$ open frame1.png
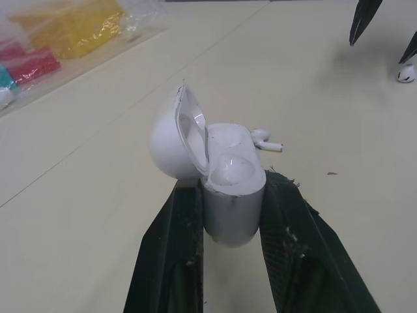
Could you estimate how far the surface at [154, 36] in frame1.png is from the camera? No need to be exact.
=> 48 centimeters
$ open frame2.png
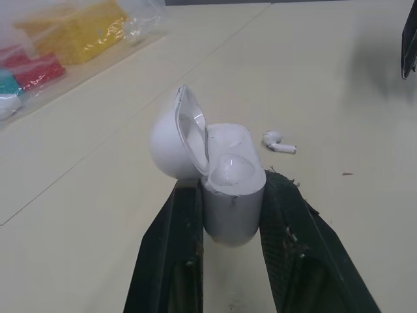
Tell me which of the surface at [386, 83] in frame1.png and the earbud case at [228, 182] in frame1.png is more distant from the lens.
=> The surface at [386, 83] in frame1.png
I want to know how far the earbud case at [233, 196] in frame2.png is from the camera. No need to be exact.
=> 7 centimeters
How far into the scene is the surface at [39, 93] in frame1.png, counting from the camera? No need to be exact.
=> 36 centimeters
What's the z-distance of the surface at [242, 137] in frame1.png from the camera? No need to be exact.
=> 10 centimeters
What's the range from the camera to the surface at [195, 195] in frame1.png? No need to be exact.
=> 7 centimeters
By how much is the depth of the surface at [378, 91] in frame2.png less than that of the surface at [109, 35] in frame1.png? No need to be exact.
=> 24 centimeters
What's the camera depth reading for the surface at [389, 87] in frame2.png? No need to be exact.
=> 26 centimeters
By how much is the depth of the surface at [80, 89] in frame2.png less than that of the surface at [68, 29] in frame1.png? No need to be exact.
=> 8 centimeters
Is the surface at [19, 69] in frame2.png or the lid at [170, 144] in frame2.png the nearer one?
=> The lid at [170, 144] in frame2.png
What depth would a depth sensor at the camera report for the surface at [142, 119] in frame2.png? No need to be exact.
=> 29 centimeters
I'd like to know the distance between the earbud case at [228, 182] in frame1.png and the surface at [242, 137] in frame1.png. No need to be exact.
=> 3 centimeters
